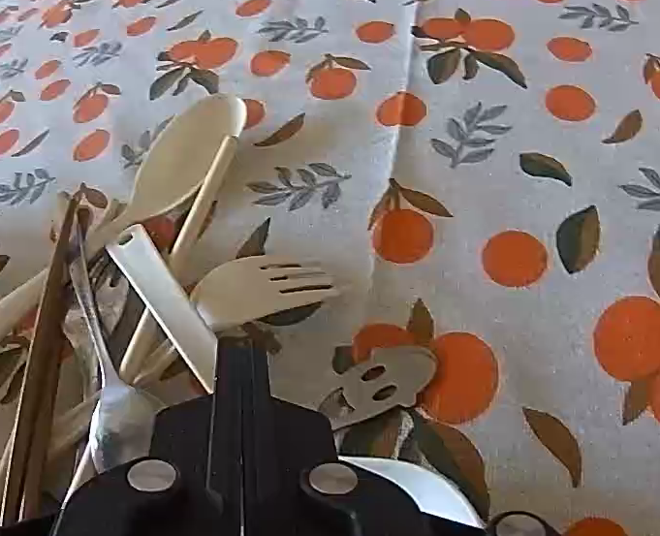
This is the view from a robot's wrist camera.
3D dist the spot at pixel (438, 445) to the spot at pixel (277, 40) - 8.4 inches.
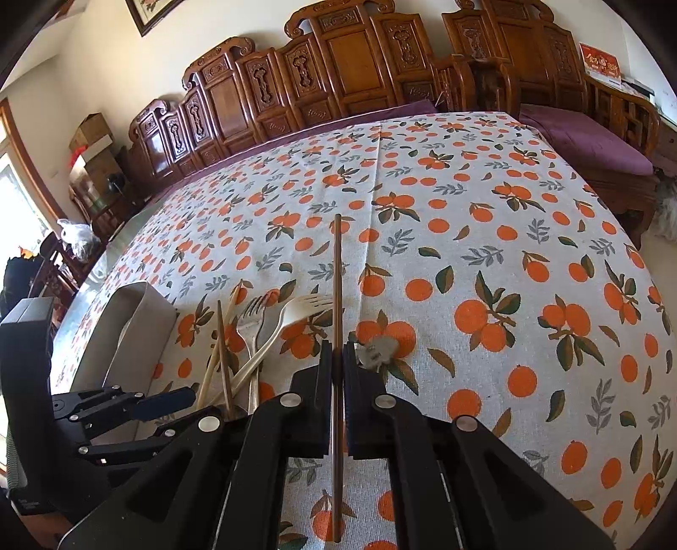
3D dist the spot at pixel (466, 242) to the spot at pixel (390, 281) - 3.1 inches.
